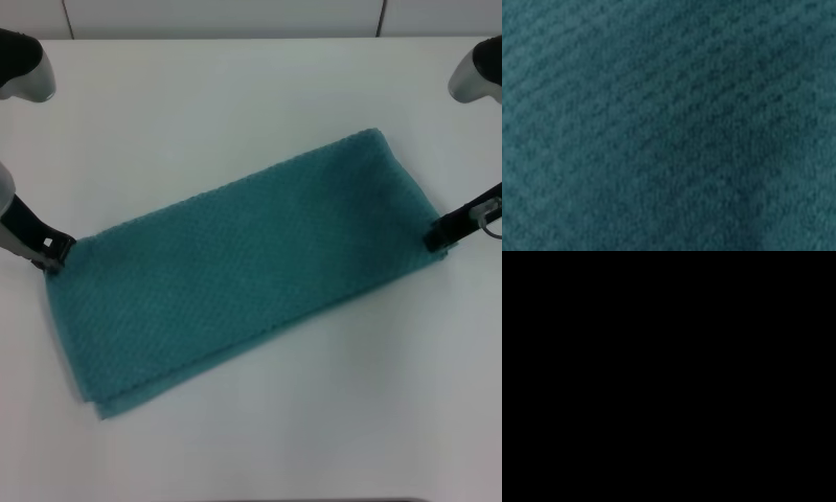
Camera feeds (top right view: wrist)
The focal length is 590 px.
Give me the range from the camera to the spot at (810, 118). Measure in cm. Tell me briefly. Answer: Estimated at 20.2 cm.
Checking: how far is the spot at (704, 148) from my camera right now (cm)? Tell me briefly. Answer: 20.5 cm from the camera.
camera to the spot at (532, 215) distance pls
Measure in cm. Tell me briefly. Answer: 20.5 cm or so.
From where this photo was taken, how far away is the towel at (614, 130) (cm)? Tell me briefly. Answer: Looks like 20.8 cm.
